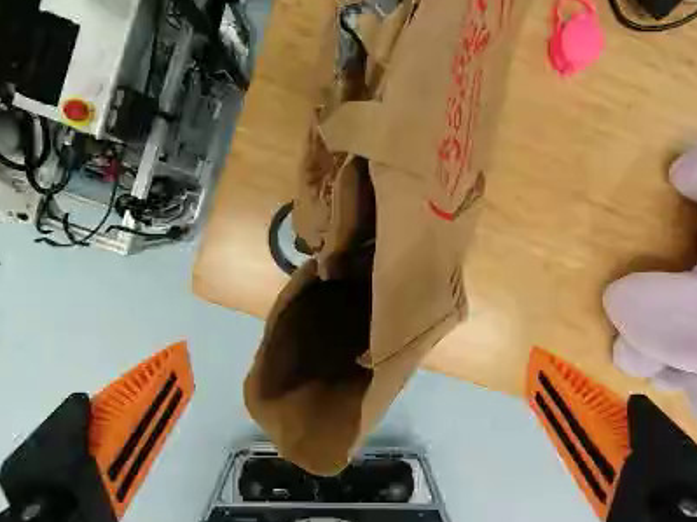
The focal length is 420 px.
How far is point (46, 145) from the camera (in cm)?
67.6
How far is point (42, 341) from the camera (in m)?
1.135
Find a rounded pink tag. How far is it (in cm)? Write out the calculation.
Pixel: (575, 32)
Edge pixels: (549, 34), (603, 34)
Span in pixels = 603 - 549 = 54 px
Real span ≈ 5.4 cm
Distance = focal length × real span / span in pixels = 420 × 5.4 / 54 = 42.0 cm
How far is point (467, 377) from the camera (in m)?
0.505
